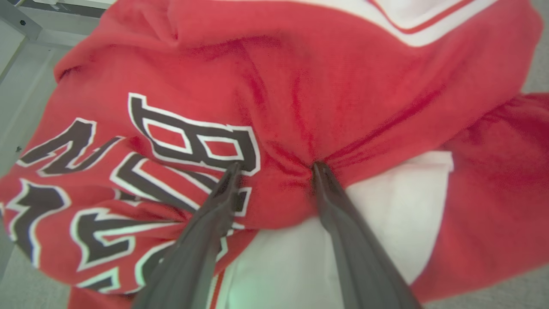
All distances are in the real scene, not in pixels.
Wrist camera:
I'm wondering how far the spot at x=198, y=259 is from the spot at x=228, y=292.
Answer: It's about 1.9 inches.
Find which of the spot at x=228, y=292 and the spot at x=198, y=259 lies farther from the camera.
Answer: The more distant is the spot at x=228, y=292.
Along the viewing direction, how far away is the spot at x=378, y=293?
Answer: Roughly 2.2 inches from the viewpoint.
